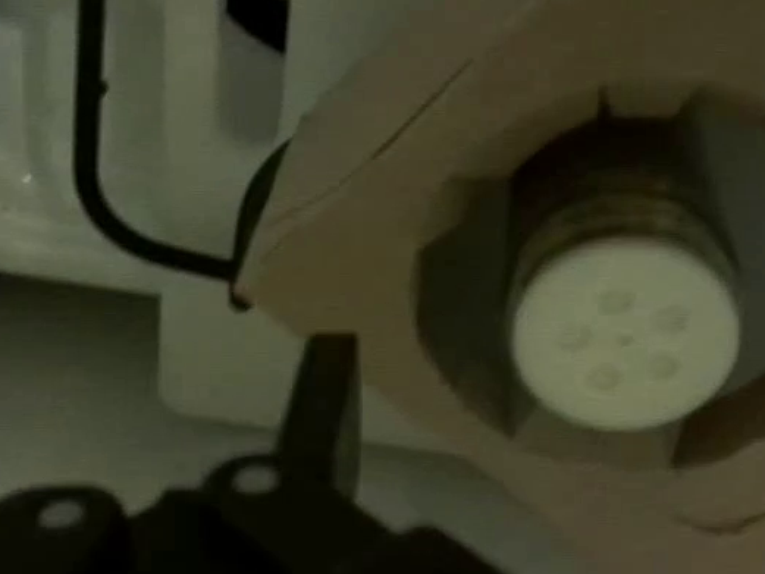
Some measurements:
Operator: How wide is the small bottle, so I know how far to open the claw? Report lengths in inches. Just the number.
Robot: 1.5
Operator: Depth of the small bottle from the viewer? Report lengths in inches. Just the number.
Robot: 6.9
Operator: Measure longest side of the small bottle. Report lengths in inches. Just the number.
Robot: 2.2
